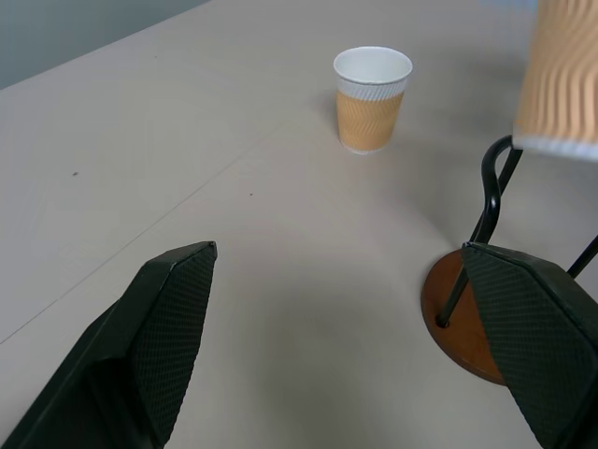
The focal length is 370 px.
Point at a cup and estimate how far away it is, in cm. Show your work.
Position in the image: (372, 74)
Endpoints: (373, 47), (373, 152)
Apparent span = 152 - 47 = 105 px
True span ≈ 10.0 cm
Distance from the camera = focal length · true span / apparent span = 370 · 10.0 / 105 = 35.2 cm
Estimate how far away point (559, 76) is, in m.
0.13
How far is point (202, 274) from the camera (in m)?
0.09
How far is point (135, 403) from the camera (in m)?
0.06
